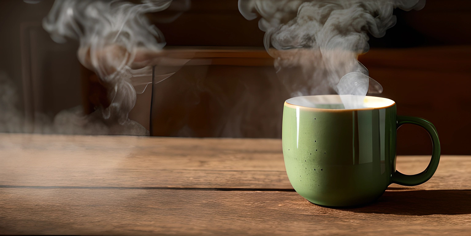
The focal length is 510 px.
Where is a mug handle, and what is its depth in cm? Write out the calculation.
Location: (433, 161)
Opposite edges: (415, 185), (423, 118)
Size in pixels = √((423 - 415)² + (185 - 118)²) = 67 px
Real size ≈ 5.3 cm
Distance = focal length · real size / size in pixels = 510 · 5.3 / 67 = 40.3 cm
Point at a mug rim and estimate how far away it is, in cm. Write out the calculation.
Location: (338, 110)
Opposite edges: (284, 105), (394, 104)
Size in pixels = √((394 - 284)² + (105 - 104)²) = 110 px
Real size ≈ 8.8 cm
Distance = focal length · real size / size in pixels = 510 · 8.8 / 110 = 40.8 cm
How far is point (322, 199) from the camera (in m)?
0.398
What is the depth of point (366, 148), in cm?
38.4
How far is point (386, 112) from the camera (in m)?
0.391
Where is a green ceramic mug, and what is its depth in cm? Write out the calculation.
Location: (347, 148)
Opposite edges: (283, 143), (439, 157)
Size in pixels = √((439 - 283)² + (157 - 143)²) = 157 px
Real size ≈ 11.9 cm
Distance = focal length · real size / size in pixels = 510 · 11.9 / 157 = 38.7 cm
